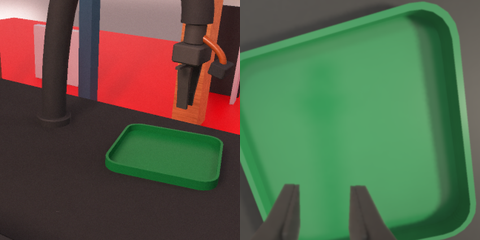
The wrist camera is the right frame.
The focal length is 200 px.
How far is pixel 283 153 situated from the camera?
0.20 meters

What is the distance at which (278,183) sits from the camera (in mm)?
206

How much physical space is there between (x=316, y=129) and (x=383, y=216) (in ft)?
0.42

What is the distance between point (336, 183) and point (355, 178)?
0.02m

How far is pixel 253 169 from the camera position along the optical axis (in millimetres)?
189

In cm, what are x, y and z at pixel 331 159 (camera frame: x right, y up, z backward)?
(-3.1, -4.3, -21.1)

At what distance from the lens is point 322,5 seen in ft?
0.58

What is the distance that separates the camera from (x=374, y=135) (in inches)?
8.39

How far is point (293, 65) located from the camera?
18.1 centimetres

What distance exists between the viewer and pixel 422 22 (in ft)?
0.64

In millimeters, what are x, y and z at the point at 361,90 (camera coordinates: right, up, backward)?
(0, 29, -200)

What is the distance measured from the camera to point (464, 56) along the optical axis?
0.21 m

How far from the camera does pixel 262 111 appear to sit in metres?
0.18

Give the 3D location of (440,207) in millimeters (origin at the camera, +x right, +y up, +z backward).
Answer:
(87, -100, -248)
